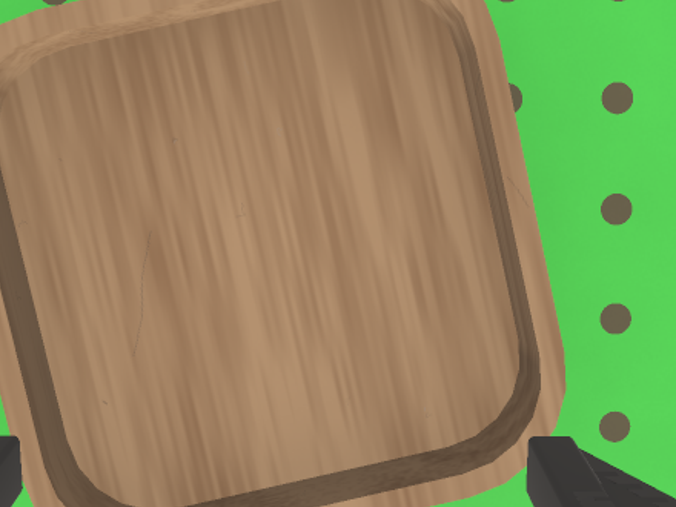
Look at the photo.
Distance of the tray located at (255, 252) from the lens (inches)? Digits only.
8.4
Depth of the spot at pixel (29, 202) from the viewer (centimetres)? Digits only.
21.1
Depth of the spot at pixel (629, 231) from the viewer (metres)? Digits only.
0.221
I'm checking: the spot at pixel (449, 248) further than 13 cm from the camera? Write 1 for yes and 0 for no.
1
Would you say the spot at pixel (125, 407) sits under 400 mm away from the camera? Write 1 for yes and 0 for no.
1
